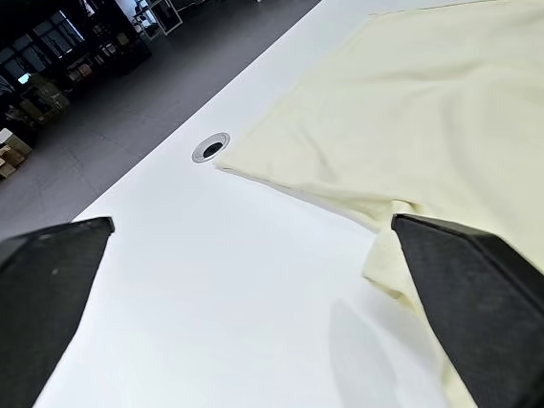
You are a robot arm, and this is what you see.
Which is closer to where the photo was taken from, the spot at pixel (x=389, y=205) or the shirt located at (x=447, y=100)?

the spot at pixel (x=389, y=205)

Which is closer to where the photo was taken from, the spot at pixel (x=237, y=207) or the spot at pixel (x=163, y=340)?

the spot at pixel (x=163, y=340)

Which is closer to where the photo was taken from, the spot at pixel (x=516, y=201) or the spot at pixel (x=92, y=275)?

the spot at pixel (x=92, y=275)

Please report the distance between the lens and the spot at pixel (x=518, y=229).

~18.3 cm

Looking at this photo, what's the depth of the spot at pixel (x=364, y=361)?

~17.2 cm

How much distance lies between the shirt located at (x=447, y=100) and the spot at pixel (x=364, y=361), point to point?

~25.7 cm

